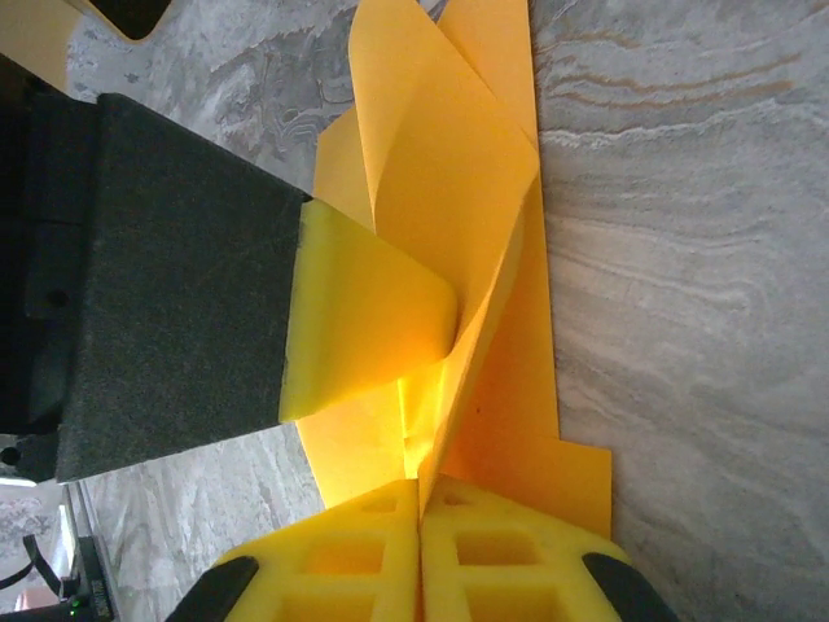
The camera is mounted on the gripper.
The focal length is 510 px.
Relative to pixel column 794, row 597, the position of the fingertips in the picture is higher.
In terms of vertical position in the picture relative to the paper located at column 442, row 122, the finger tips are further down.
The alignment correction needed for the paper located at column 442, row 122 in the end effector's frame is 0.5 centimetres to the right and 6.1 centimetres up.
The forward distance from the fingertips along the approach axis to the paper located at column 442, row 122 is 5.7 centimetres.
